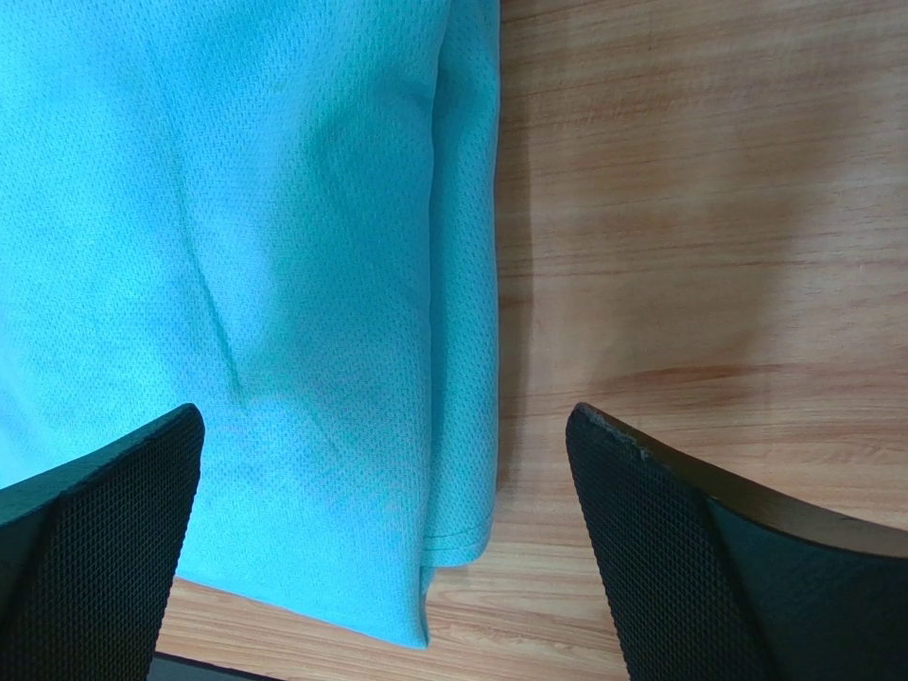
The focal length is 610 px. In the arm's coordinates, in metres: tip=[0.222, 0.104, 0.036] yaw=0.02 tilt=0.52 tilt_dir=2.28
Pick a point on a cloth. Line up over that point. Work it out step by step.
Cloth: pixel (160, 185)
Where the gripper would land: (387, 408)
Offset right in the image: about -0.059 m
Offset up in the image: about 0.049 m
Image right, in the arm's axes = (cos(yaw), sin(yaw)) = (cos(0.02), sin(0.02)) = (1.000, 0.020)
Image up, in the arm's axes = (-sin(yaw), cos(yaw)) = (-0.020, 1.000)
Move = offset right * image right + offset up * image up = -0.059 * (1.000, 0.020) + 0.049 * (-0.020, 1.000) = (-0.060, 0.048) m
Target = tip + move = (0.222, 0.104) + (-0.060, 0.048) = (0.162, 0.152) m
Length of the move = sqrt((-0.060)^2 + 0.048^2) = 0.077 m
Lined up already (within 0.02 m)? 0.077 >= 0.02, so no
